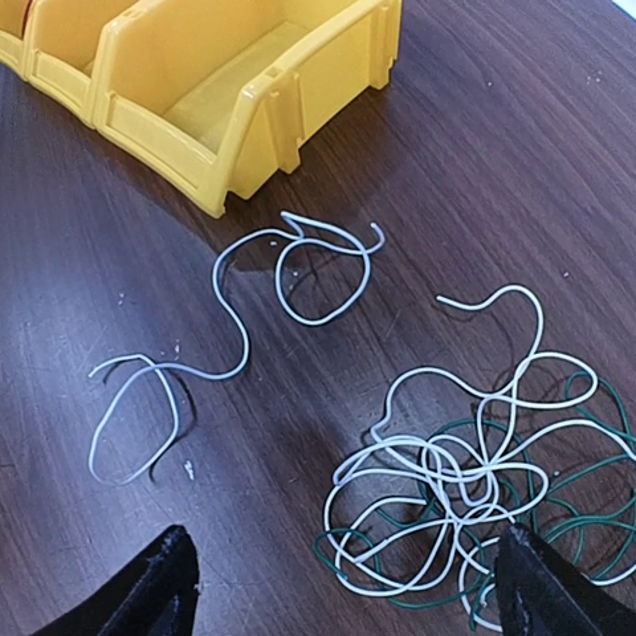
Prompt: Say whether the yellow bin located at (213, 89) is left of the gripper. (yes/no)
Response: yes

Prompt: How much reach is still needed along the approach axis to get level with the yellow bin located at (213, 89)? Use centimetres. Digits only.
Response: 24.9

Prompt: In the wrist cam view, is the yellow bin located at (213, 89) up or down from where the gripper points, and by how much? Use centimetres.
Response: up by 11.9

